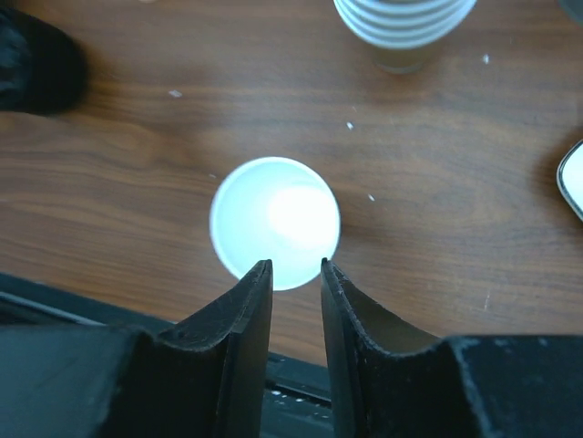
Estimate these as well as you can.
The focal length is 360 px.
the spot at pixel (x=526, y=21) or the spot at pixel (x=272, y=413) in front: the spot at pixel (x=526, y=21)
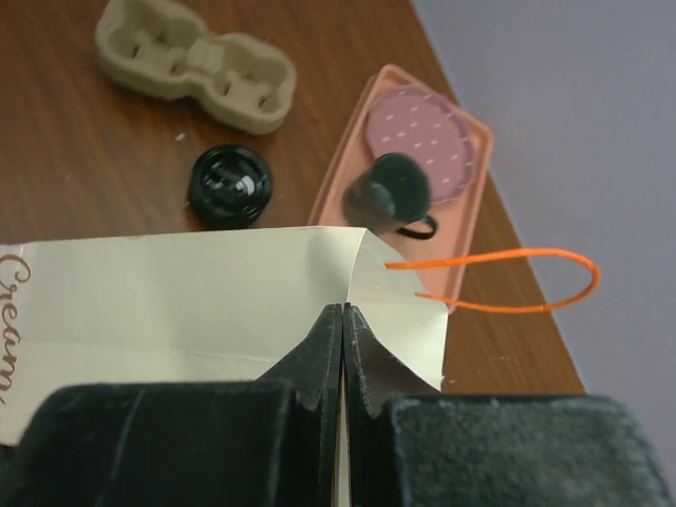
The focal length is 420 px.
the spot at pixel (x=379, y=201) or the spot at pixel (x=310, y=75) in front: the spot at pixel (x=379, y=201)
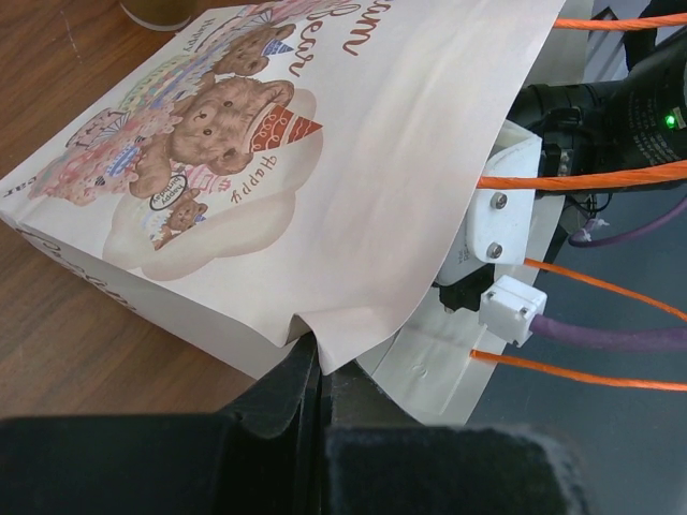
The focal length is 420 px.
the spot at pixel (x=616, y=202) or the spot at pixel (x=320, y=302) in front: the spot at pixel (x=320, y=302)
